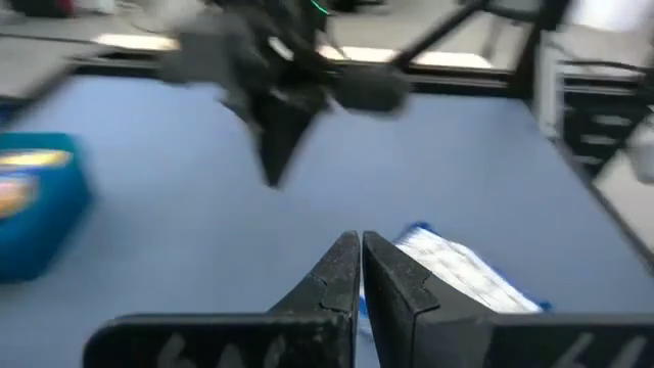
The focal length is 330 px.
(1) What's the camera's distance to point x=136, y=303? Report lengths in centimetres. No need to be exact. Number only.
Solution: 26
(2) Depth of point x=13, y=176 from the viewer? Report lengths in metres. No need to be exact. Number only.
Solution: 0.27
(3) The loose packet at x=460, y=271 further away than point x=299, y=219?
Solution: no
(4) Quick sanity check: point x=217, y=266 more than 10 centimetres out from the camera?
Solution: yes
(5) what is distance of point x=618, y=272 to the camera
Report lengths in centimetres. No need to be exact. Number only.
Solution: 30
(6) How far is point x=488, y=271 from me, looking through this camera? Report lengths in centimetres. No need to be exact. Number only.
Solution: 25
